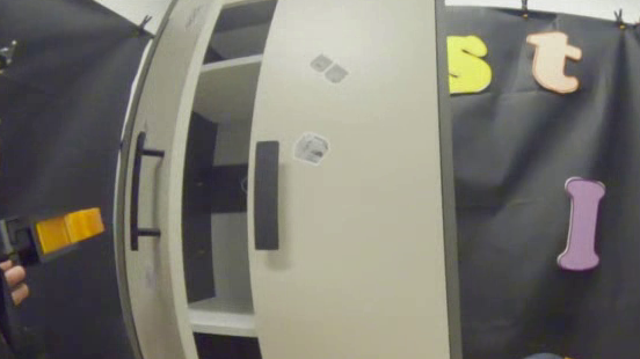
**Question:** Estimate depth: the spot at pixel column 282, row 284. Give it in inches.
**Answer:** Estimated at 18.4 inches.

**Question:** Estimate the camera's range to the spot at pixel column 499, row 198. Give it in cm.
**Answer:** Its depth is about 92.4 centimetres.

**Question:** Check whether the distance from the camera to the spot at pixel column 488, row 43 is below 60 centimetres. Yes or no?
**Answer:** no

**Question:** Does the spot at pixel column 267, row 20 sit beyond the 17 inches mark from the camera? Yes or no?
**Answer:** yes

